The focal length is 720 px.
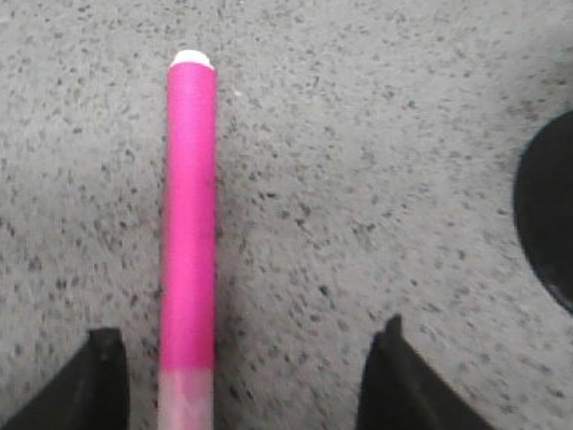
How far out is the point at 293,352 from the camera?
0.731 feet

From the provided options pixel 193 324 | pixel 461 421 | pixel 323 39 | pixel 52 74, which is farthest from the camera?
pixel 323 39

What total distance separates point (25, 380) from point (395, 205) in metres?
0.125

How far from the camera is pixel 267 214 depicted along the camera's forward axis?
0.232m

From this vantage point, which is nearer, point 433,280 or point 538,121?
point 433,280

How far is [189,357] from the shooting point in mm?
204

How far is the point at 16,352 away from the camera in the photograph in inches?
8.16

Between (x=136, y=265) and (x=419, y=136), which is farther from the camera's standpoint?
(x=419, y=136)

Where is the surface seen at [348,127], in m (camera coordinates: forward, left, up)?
(0.245, -0.021, 0.030)

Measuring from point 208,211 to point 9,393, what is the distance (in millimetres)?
76

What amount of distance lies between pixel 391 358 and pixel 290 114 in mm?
149

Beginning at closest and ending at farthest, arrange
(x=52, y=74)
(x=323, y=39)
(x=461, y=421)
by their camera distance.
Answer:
(x=461, y=421) → (x=52, y=74) → (x=323, y=39)

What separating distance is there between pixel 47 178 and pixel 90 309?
0.140 ft

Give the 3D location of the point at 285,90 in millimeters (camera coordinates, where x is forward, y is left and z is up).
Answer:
(245, 0, 42)

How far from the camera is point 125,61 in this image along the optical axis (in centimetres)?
23.6

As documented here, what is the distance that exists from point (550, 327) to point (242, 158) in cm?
11.2

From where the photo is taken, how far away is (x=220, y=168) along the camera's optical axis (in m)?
0.233

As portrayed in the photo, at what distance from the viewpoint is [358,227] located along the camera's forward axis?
0.776 ft

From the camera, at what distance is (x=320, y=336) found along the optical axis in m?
0.226

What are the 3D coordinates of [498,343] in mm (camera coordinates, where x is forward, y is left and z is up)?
(235, -66, -40)

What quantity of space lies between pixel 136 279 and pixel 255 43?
0.296 ft

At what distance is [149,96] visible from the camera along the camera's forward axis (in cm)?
23.5

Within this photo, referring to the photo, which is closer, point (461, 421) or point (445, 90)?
point (461, 421)
